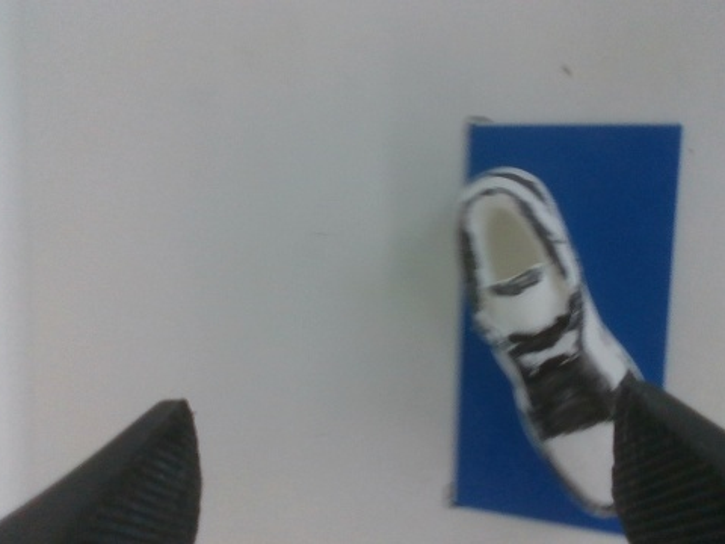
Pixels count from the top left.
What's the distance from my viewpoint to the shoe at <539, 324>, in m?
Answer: Maybe 0.285 m.
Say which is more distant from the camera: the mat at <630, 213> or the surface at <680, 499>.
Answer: The mat at <630, 213> is more distant.
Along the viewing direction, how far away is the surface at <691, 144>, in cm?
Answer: That's 32.1 cm.
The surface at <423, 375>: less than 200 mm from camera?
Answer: Nope.
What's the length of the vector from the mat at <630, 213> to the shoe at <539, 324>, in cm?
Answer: It's about 8.6 cm.
